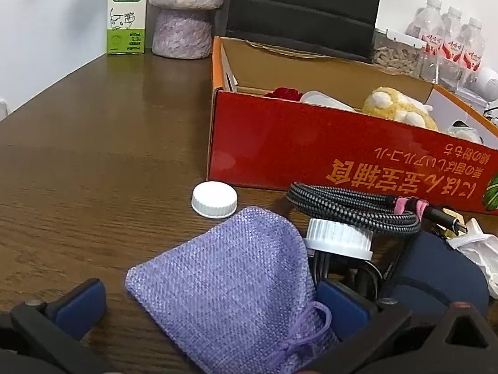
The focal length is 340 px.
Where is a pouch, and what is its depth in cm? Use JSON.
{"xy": [228, 295], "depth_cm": 15.4}
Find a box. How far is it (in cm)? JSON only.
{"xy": [349, 152], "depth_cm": 22.2}
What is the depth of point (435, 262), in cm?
14.4
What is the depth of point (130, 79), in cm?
45.1
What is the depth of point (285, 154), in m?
0.227
